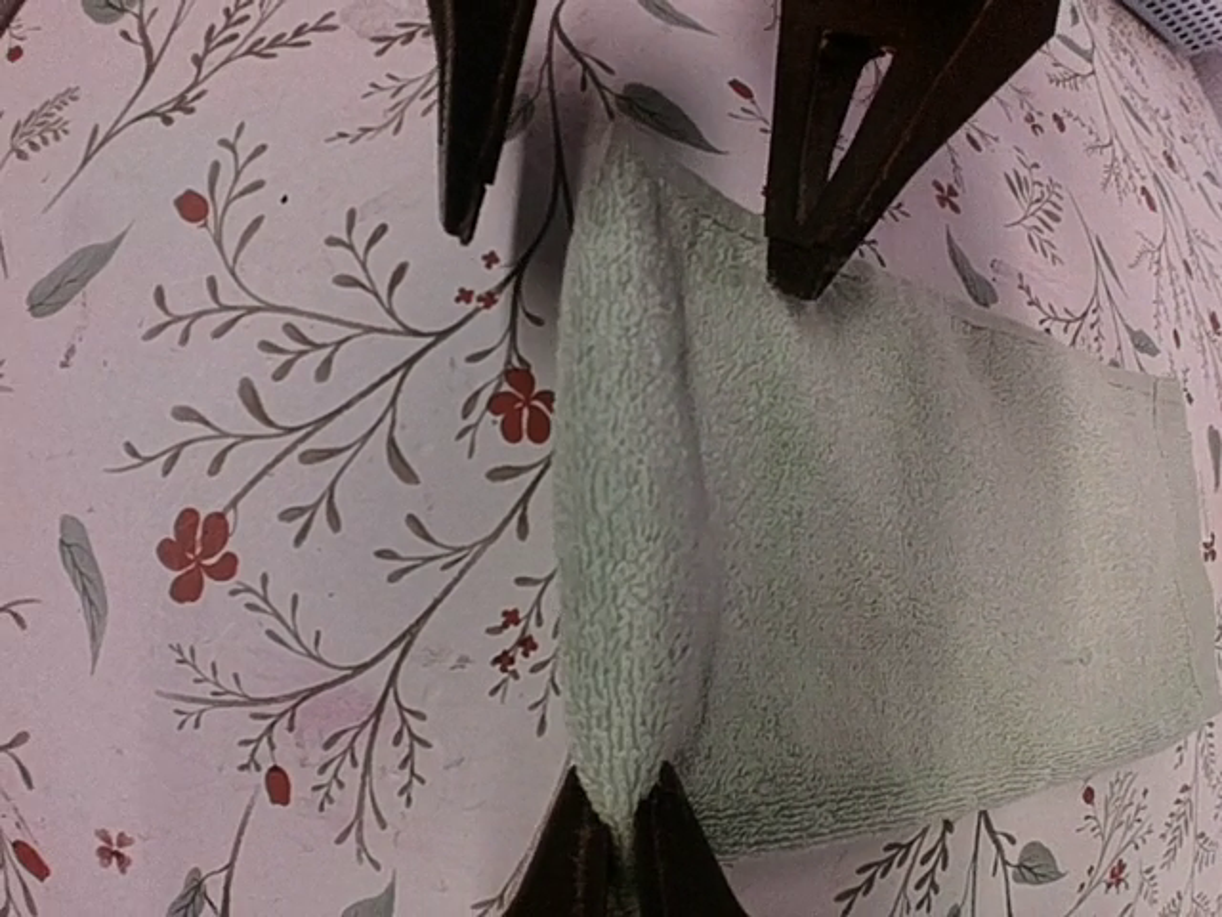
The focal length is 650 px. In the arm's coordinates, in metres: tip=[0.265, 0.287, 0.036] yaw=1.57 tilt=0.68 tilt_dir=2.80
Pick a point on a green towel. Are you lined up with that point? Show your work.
Green towel: pixel (884, 583)
Going straight down, the gripper lands at: (622, 787)
Offset right in the picture ≈ 0.067 m
Offset up in the picture ≈ 0.030 m
Picture right, in the arm's axes = (cos(yaw), sin(yaw)) = (cos(1.57), sin(1.57)) = (0.001, 1.000)
Picture up, in the arm's axes = (-sin(yaw), cos(yaw)) = (-1.000, 0.001)
Move = offset right * picture right + offset up * picture up = 0.067 * (0.001, 1.000) + 0.030 * (-1.000, 0.001) = (-0.030, 0.067) m
Goal = tip + move = (0.265, 0.287) + (-0.030, 0.067) = (0.235, 0.354) m
Distance to move = sqrt((-0.030)^2 + 0.067^2) = 0.073 m
Lined up (within 0.02 m)? 0.073 >= 0.02, so no
